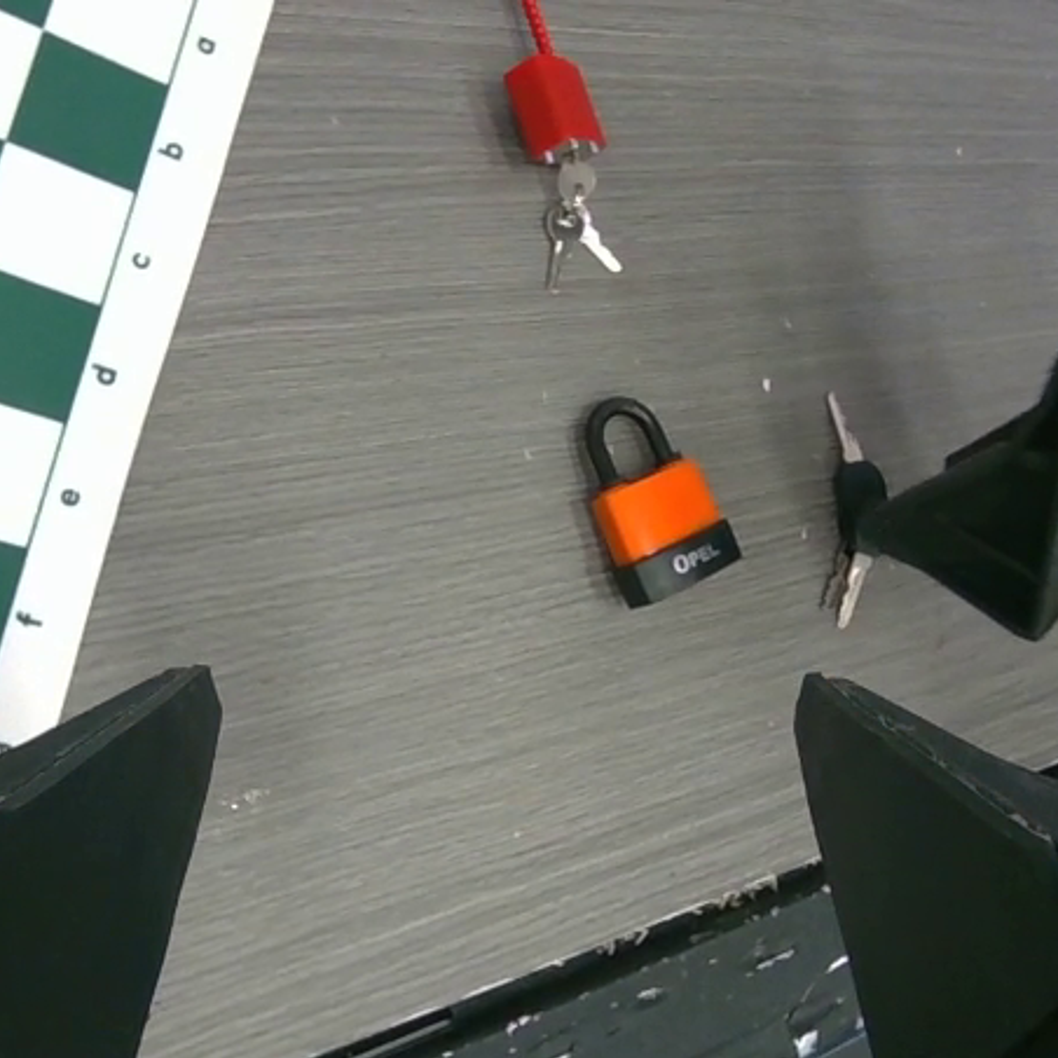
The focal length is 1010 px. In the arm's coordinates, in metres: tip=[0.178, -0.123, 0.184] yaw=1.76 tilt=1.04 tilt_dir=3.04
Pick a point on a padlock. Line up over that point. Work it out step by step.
Padlock: pixel (661, 509)
Going straight down, the gripper lands at: (249, 676)
Gap right in the image ≈ 0.136 m
Gap up in the image ≈ 0.057 m
Image right, in the arm's axes = (cos(yaw), sin(yaw)) = (cos(1.76), sin(1.76)) = (-0.188, 0.982)
Image up, in the arm's axes = (-sin(yaw), cos(yaw)) = (-0.982, -0.188)
Move = gap right × image right + gap up × image up = 0.136 × (-0.188, 0.982) + 0.057 × (-0.982, -0.188) = (-0.082, 0.123) m
Target = tip + move = (0.178, -0.123) + (-0.082, 0.123) = (0.096, 0.000) m
Length of the move = √((-0.082)² + 0.123²) = 0.148 m
Lined up before moving (within 0.02 m)? 0.148 ≥ 0.02, so no
